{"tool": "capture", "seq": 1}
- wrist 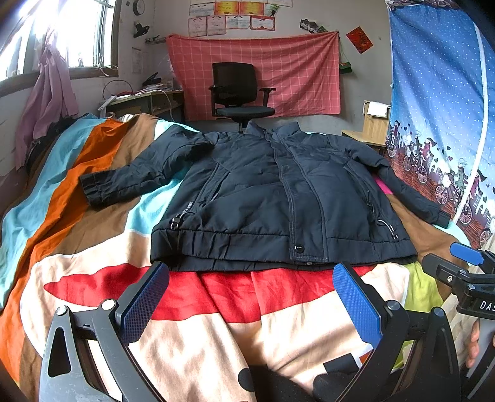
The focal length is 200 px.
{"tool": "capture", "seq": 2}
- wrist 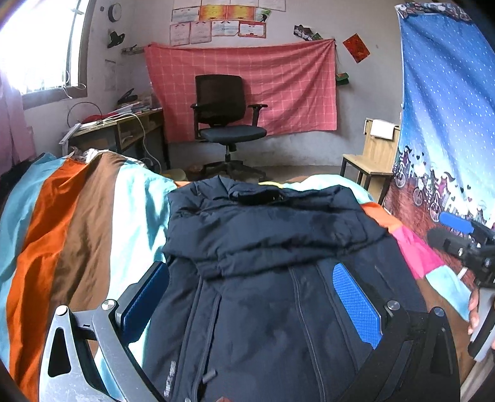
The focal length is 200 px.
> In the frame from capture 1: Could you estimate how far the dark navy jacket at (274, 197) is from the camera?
11.7 in
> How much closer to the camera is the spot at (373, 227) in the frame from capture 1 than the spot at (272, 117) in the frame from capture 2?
61.3 in
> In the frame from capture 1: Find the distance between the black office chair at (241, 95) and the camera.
69.7 in
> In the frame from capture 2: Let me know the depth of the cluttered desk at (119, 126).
29.8 in
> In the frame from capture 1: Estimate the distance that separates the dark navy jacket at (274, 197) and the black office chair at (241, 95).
71.6 in
